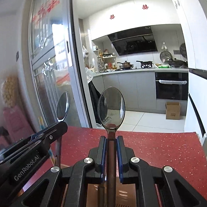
The depth at the cardboard box located at (x=173, y=110) is 140 centimetres.
Of the red speckled table located at (x=166, y=150) and the surface at (x=103, y=42), the camera is closer to the red speckled table located at (x=166, y=150).
Taking depth into account, the red speckled table located at (x=166, y=150) and the cardboard box located at (x=173, y=110) are 138 centimetres apart.
The surface at (x=139, y=117) is at a depth of 175 centimetres.
As the crow flies, the surface at (x=60, y=88) to the surface at (x=145, y=102) is 151 centimetres.
Going straight from the surface at (x=139, y=117) to the surface at (x=33, y=129) covers 167 centimetres.
The surface at (x=33, y=129) appears at a camera distance of 126 centimetres.
